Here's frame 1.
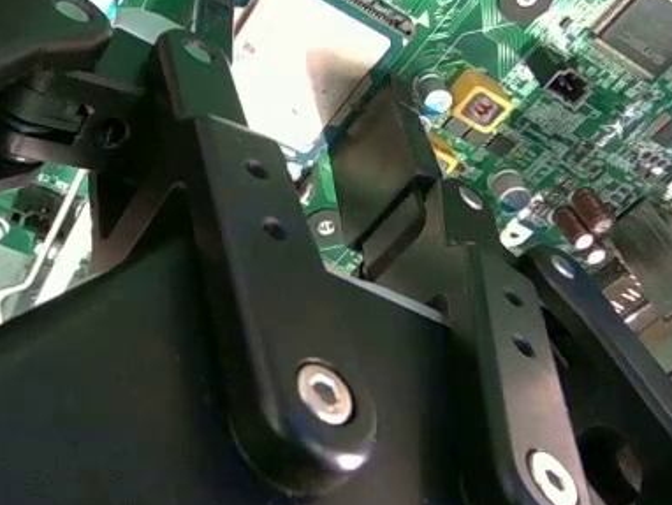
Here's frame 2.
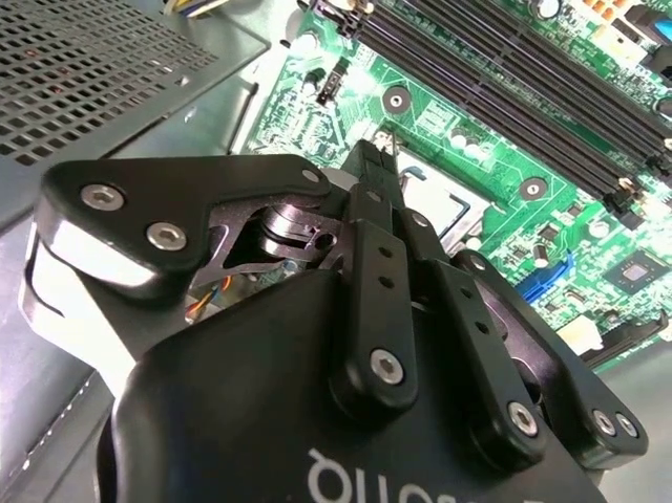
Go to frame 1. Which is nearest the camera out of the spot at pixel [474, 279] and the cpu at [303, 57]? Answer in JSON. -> {"answer": "spot at pixel [474, 279]"}
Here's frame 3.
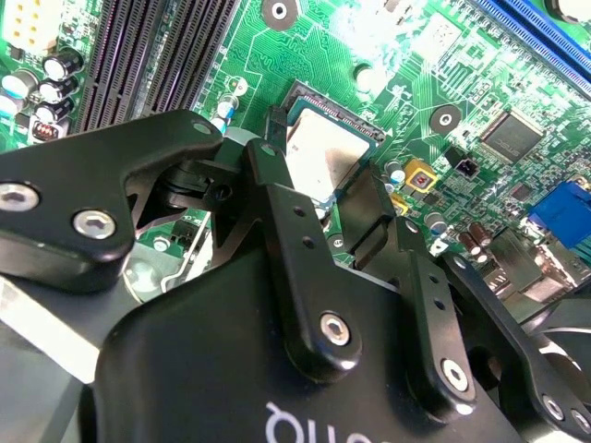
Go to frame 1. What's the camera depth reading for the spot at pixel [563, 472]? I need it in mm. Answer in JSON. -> {"answer_mm": 81}
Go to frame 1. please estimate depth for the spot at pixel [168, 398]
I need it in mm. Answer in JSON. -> {"answer_mm": 67}
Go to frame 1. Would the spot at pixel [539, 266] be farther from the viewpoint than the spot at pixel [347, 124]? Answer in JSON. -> {"answer": false}
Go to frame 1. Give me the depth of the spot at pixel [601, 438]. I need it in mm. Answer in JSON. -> {"answer_mm": 116}
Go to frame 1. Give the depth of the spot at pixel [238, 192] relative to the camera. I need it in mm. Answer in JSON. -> {"answer_mm": 85}
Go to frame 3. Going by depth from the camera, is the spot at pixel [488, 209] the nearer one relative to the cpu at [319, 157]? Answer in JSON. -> {"answer": false}
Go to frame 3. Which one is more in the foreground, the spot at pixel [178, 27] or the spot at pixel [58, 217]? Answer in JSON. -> {"answer": "spot at pixel [58, 217]"}
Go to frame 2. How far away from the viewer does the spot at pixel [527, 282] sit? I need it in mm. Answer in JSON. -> {"answer_mm": 216}
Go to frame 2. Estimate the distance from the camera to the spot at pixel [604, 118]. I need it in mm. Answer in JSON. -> {"answer_mm": 162}
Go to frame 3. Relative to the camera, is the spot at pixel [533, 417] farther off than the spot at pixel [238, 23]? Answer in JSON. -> {"answer": false}
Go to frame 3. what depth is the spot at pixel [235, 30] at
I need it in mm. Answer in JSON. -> {"answer_mm": 124}
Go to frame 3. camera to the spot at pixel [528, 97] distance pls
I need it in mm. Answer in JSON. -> {"answer_mm": 138}
